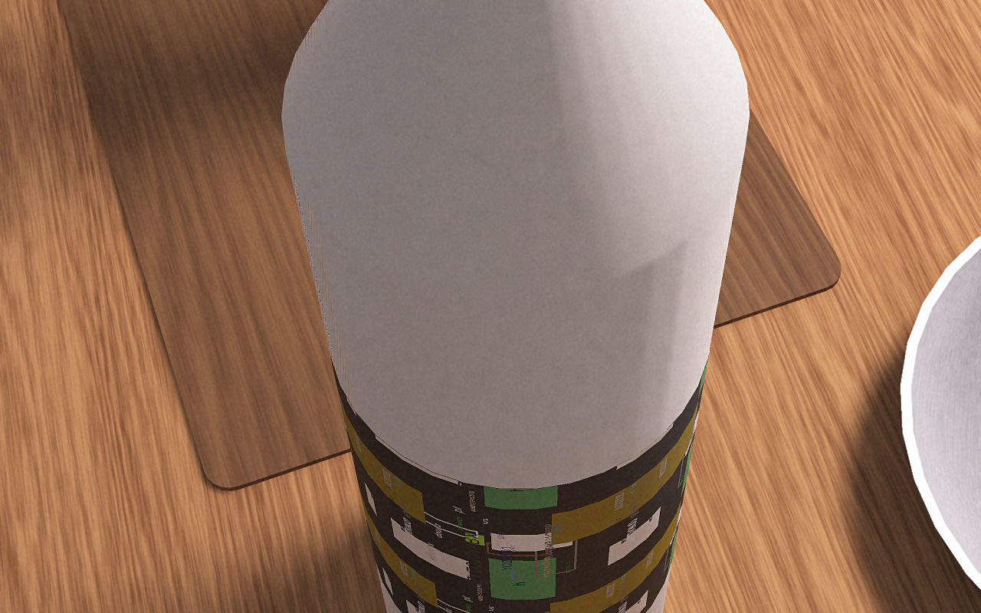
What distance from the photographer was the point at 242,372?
53.9cm

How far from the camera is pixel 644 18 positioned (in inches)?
10.50

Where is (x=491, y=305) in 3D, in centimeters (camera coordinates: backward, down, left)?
(-28.3, 0.0, 0.0)

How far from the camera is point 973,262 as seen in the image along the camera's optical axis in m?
0.517

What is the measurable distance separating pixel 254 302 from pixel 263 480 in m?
0.067

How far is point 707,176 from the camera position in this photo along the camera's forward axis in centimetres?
28.6

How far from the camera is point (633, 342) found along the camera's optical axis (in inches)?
12.02

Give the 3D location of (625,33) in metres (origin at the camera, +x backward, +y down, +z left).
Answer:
(-0.264, -0.045, -0.022)

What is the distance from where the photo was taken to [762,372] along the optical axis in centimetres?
53.7

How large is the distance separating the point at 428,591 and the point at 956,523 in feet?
0.549

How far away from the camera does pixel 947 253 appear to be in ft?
1.838

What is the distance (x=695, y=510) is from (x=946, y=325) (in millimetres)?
99

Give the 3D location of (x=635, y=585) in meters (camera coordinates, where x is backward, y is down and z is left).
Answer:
(-0.422, 0.073, -0.038)

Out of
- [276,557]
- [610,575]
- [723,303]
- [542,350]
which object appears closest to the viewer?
[542,350]

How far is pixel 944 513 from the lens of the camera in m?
0.475

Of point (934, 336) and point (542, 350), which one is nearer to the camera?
point (542, 350)

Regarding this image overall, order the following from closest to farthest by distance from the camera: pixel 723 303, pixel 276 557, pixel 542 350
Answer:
pixel 542 350, pixel 276 557, pixel 723 303

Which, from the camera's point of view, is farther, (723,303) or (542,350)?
(723,303)

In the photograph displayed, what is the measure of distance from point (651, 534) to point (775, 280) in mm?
176

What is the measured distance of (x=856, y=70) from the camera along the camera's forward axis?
1.983 ft

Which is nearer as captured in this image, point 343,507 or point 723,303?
point 343,507

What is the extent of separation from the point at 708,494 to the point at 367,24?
281 mm

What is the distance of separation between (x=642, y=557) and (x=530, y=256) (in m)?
0.153
